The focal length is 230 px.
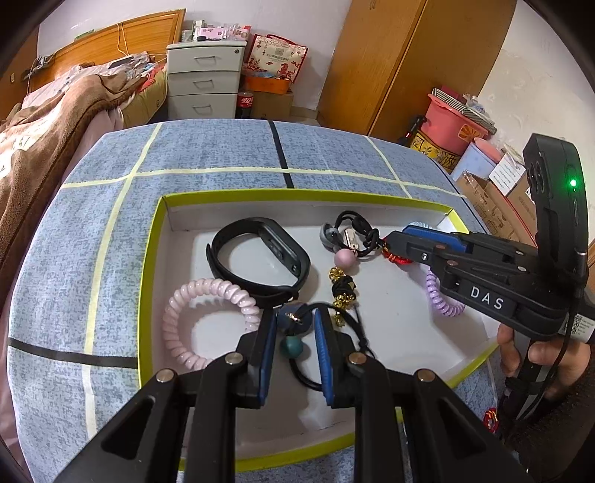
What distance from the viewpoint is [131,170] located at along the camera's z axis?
17.5 centimetres

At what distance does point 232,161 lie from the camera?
8.26 inches

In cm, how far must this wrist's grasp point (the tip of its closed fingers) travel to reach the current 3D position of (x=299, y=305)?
0.7

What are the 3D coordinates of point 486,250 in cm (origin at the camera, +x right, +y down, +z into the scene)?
(15.2, -0.4, 13.4)

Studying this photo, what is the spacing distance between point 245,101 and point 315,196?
1.336 metres

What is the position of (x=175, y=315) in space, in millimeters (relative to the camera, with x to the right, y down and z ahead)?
(-66, 33, 112)

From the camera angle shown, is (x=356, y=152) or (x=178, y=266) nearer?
(x=178, y=266)

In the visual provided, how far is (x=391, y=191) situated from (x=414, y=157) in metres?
0.160

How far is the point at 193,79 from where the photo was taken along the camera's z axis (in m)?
0.809

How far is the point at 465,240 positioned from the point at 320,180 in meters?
0.149

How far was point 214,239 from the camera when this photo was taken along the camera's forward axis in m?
0.136

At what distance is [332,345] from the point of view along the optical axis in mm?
86

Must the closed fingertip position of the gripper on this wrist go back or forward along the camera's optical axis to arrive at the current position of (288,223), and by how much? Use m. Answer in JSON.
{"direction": "forward", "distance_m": 0.040}

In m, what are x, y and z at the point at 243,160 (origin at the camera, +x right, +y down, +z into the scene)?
(-0.052, -0.097, 0.214)

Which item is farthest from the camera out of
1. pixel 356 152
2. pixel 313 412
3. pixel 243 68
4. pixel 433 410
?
pixel 243 68

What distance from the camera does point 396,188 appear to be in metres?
0.254

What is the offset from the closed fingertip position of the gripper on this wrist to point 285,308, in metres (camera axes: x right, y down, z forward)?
(-0.004, -0.005, -0.003)

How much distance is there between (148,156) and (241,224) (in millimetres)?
153

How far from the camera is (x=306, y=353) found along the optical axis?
12.2cm

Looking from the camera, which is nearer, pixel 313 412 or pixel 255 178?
pixel 313 412

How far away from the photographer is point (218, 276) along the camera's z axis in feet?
0.413

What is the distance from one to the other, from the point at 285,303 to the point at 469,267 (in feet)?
0.361

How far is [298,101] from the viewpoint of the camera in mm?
1448

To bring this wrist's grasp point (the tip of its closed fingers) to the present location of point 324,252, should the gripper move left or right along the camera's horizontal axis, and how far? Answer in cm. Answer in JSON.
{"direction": "right", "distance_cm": 2.2}

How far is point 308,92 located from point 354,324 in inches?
70.02

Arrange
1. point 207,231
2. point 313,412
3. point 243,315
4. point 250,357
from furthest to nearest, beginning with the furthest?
point 207,231 → point 243,315 → point 313,412 → point 250,357

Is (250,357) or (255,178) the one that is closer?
(250,357)
